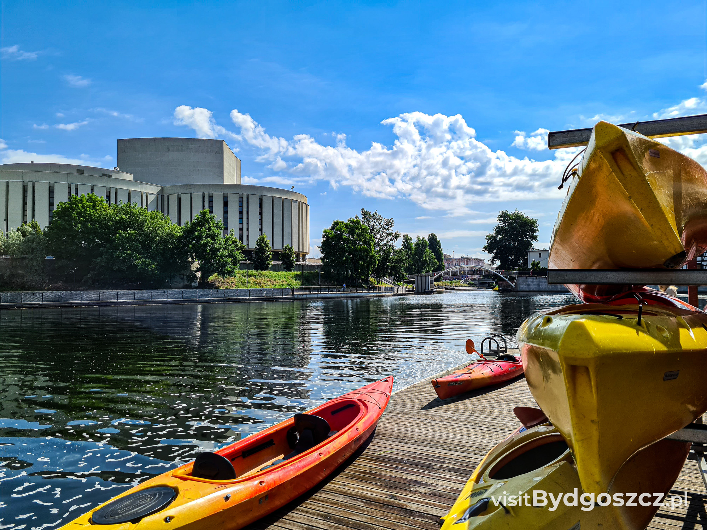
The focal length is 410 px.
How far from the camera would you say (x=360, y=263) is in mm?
74875

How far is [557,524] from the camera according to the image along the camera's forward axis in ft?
9.71

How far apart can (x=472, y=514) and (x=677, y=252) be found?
2622 mm

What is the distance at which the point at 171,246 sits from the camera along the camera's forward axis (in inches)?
2341

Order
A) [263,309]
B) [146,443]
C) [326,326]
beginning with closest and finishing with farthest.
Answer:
[146,443] → [326,326] → [263,309]

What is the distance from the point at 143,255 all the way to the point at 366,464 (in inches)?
2273

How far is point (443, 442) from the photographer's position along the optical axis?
271 inches

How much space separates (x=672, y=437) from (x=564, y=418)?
1.04 m

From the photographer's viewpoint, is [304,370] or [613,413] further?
[304,370]

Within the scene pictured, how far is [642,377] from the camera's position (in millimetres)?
2609

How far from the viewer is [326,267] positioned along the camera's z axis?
7525 cm

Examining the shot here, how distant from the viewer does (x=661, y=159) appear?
3059 mm

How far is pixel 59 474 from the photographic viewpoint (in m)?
7.16

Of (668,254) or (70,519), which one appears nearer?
(668,254)

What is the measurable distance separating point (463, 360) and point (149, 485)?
14.3 metres

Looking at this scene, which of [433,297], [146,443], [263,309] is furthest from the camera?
[433,297]

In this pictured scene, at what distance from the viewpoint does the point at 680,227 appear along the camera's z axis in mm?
3207

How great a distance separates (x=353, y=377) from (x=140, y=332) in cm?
1746

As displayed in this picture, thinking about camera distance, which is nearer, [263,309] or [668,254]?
[668,254]

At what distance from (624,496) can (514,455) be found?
1.23 m

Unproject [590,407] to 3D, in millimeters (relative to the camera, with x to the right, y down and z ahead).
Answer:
(1498, 903, 2588)

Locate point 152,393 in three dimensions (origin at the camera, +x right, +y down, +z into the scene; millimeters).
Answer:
(-5993, 3815, 12203)

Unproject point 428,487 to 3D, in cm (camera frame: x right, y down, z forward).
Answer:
(99, 294, 543)
